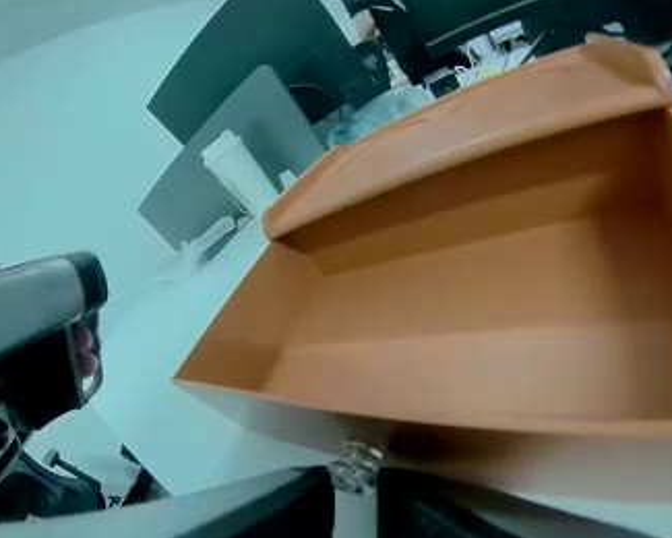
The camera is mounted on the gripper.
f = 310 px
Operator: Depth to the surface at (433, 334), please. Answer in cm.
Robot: The depth is 15.3 cm.
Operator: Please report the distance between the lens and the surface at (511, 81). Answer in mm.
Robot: Around 189 mm.
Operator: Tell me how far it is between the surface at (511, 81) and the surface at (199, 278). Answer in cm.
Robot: My estimate is 68.3 cm.
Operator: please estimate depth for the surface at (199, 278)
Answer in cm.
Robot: It's 69.2 cm away.
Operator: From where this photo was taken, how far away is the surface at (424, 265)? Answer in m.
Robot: It's 0.199 m away.
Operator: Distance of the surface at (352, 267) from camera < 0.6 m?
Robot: Yes.
